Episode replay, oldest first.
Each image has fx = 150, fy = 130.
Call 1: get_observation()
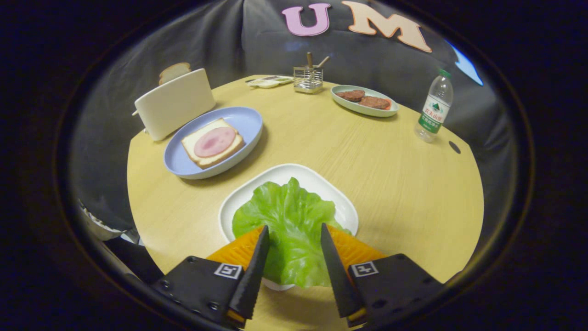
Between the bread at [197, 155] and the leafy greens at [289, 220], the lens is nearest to the leafy greens.
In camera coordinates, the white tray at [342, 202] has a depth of 18.3 cm.
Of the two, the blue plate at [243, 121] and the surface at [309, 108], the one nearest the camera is the blue plate at [243, 121].
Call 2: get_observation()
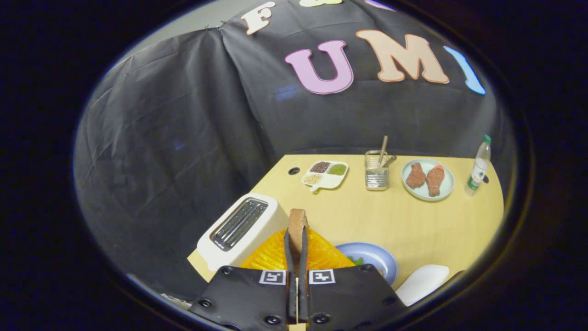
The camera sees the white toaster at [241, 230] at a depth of 23.6 cm.
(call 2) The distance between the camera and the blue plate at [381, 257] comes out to 23.8 cm.
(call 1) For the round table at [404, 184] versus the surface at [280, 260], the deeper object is the round table at [404, 184].
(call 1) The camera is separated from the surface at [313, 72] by 35.3 cm.
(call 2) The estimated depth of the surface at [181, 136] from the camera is 52.2 cm.
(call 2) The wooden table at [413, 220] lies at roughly 29.0 cm from the camera.
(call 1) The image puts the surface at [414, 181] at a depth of 19.9 cm.
